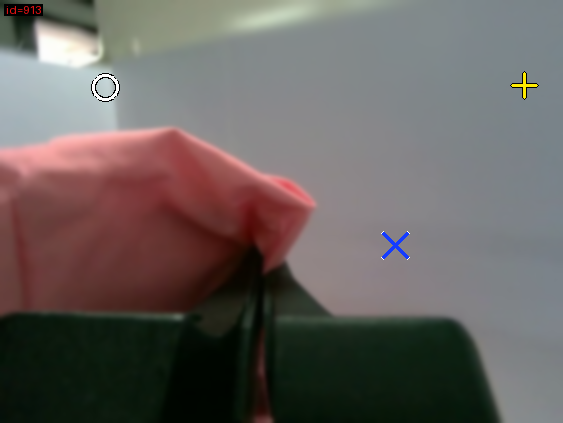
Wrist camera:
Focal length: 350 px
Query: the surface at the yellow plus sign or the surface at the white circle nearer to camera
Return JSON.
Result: {"estimate": "surface at the yellow plus sign"}
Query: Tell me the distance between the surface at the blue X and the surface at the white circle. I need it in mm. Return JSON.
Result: {"estimate_mm": 724}
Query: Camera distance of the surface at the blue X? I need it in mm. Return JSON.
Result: {"estimate_mm": 532}
